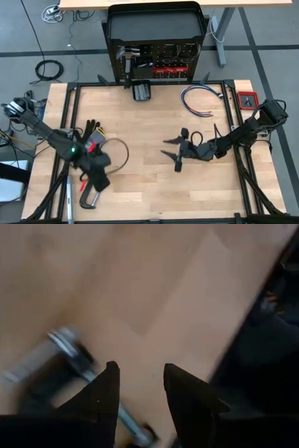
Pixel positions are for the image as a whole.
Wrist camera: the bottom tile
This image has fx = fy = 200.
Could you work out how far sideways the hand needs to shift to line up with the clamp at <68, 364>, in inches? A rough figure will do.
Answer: left by 2 in
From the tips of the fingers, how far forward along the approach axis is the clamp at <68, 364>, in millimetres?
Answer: 65 mm
